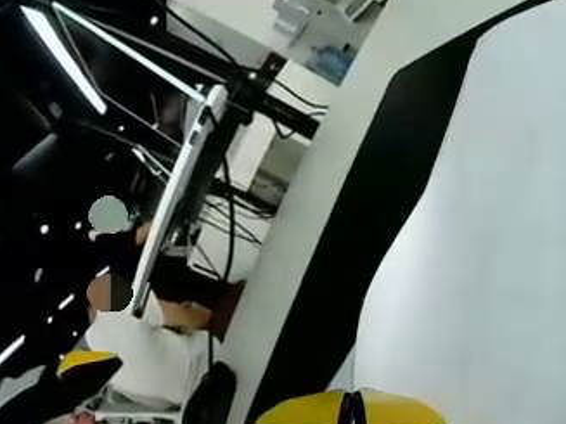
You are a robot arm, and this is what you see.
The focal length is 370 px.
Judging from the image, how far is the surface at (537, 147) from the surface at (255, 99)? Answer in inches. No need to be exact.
Best guess: 18 in.
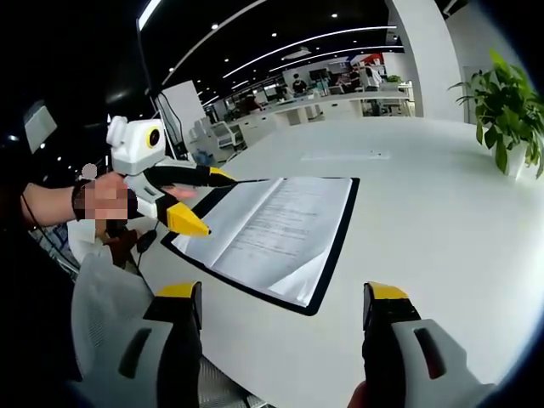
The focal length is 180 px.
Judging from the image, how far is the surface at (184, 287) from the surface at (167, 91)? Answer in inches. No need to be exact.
Best guess: 203 in.
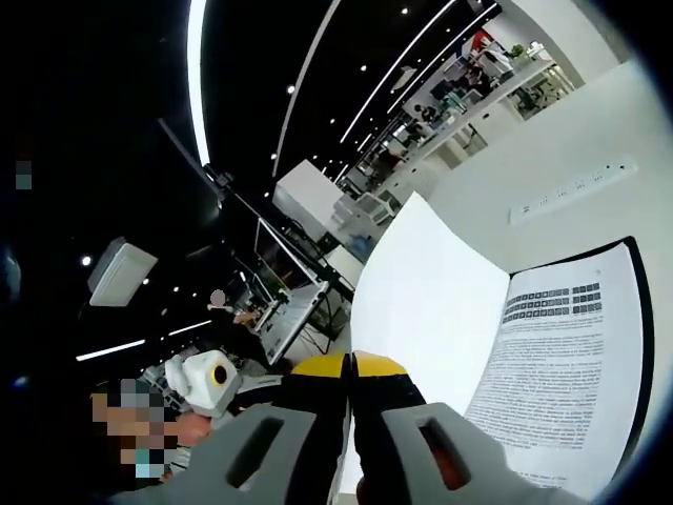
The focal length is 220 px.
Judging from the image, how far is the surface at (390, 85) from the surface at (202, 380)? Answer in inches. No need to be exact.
Best guess: 257 in.
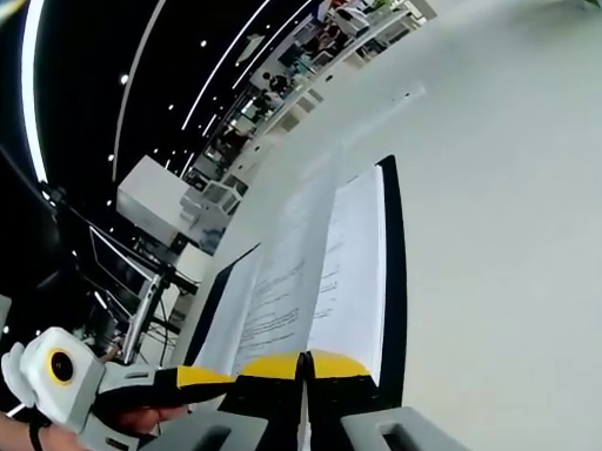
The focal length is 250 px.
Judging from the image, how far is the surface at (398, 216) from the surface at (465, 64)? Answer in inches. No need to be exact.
Best guess: 11 in.
